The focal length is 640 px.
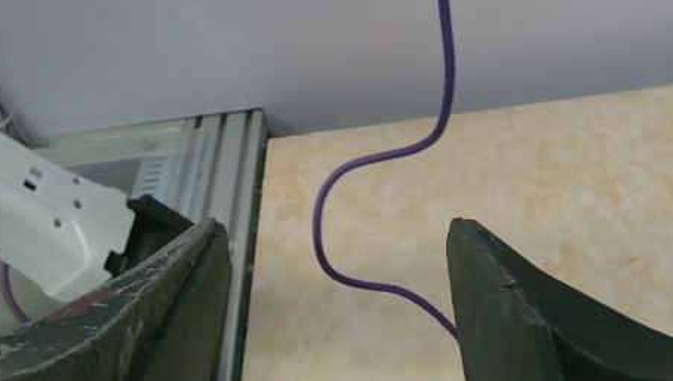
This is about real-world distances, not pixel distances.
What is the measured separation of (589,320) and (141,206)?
14.85 inches

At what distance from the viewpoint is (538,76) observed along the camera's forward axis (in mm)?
697

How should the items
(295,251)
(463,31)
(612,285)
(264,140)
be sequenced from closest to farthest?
(612,285) < (295,251) < (463,31) < (264,140)

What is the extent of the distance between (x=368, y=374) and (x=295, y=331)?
0.236 ft

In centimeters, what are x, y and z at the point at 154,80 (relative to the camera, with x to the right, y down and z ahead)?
(-20.0, -12.2, 70.8)

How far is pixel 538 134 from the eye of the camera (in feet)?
2.07

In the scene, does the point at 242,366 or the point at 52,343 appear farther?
the point at 242,366

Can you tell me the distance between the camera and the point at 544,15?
0.65 metres

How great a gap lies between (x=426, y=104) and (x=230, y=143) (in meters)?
0.23

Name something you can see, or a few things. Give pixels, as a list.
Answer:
- purple cable [445,5]

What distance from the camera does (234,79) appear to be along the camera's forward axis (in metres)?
0.71

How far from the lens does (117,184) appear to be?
0.68 m

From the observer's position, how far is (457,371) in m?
0.48

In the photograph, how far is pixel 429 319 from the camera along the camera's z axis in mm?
513

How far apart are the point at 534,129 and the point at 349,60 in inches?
8.20

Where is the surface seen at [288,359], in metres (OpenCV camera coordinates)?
(-0.037, 0.131, 0.511)

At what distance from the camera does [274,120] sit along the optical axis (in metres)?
0.75
